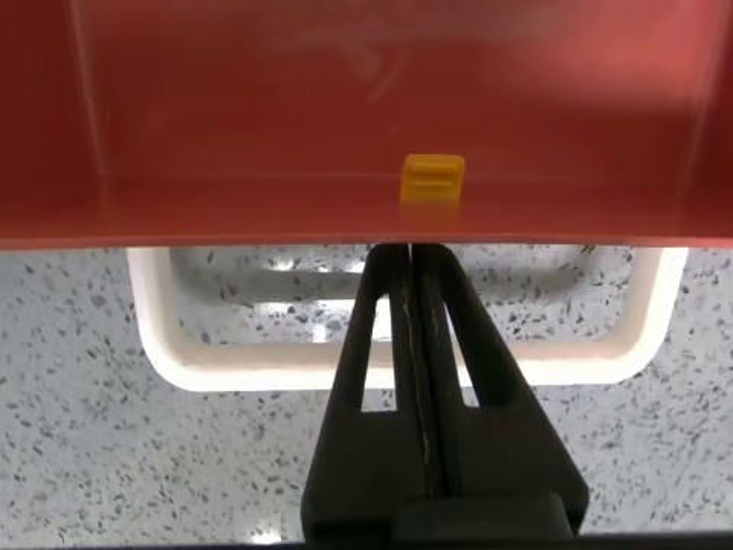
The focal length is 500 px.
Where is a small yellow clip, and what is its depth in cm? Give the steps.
Pixel: (431, 170)
Opposite edges: (402, 177), (463, 177)
Size in pixels = 463 - 402 = 61 px
Actual size ≈ 1.6 cm
Distance = focal length · actual size / size in pixels = 500 · 1.6 / 61 = 13.1 cm
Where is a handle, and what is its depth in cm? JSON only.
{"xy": [237, 367], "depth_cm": 16.9}
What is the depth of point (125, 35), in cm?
13.3
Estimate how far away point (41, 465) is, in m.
0.186
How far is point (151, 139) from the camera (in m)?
0.142
